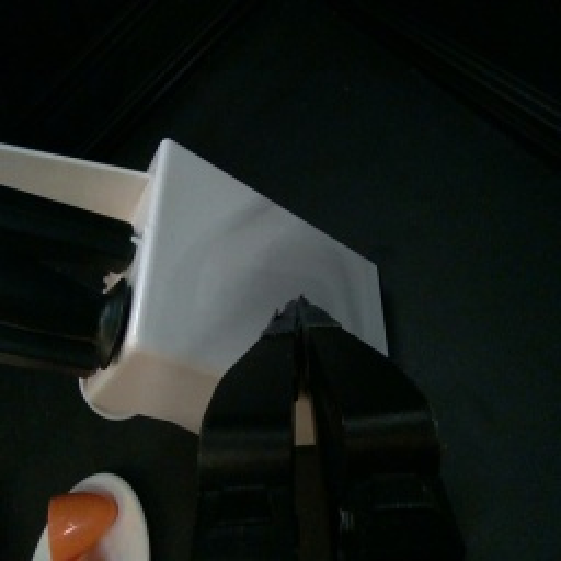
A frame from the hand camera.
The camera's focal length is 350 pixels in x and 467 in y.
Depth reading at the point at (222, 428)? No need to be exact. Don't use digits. seven centimetres
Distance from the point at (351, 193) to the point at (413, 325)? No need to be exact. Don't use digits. nine centimetres
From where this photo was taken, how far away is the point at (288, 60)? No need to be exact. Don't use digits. thirty-six centimetres
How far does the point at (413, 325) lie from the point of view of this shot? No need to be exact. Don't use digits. twenty-two centimetres
